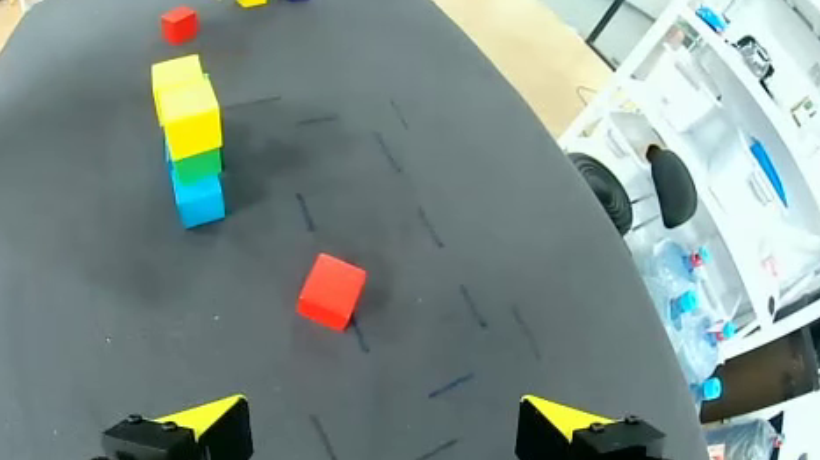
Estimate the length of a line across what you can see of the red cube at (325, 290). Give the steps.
True size ~ 2.9 cm
Edge pixels: (306, 282), (355, 302)
Size in pixels = sqrt((355 - 306)**2 + (302 - 282)**2) = 53 px
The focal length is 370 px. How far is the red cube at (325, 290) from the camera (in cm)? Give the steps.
Depth = focal length * true size / size in pixels = 370 * 2.9 / 53 = 20.2 cm
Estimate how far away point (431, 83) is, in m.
0.35
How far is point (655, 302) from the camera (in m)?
0.87
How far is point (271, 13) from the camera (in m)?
0.35
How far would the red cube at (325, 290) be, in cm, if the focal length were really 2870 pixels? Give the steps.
Depth = focal length * true size / size in pixels = 2870 * 2.9 / 53 = 157.0 cm
